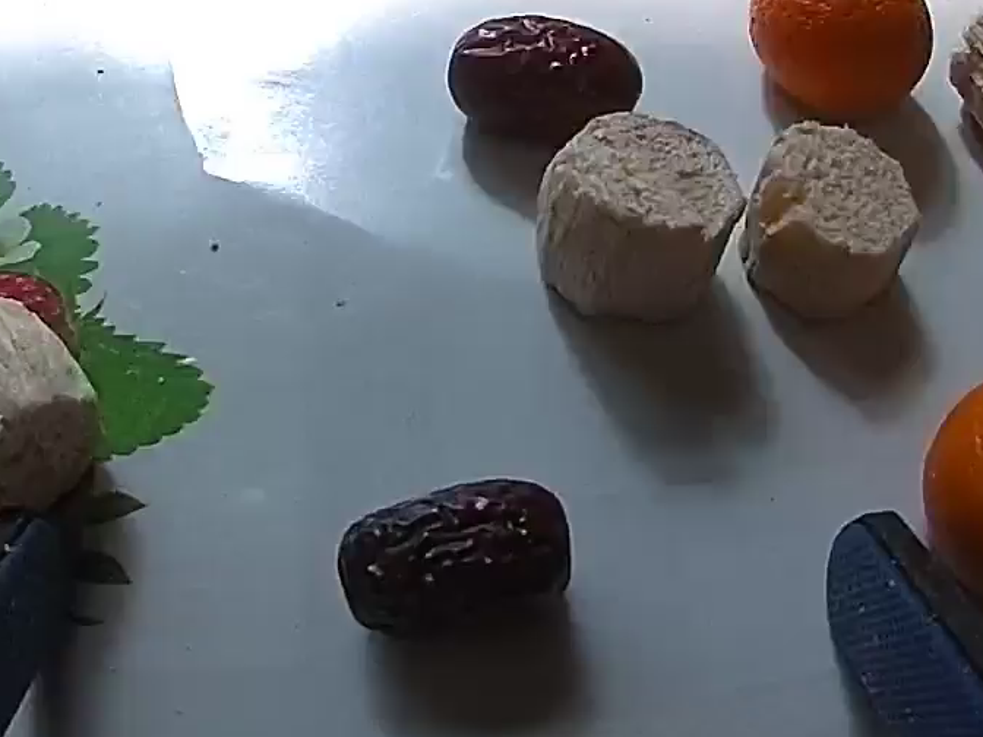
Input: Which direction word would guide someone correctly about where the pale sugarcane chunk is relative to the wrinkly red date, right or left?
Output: left
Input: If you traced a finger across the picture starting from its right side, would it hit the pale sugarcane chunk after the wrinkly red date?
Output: yes
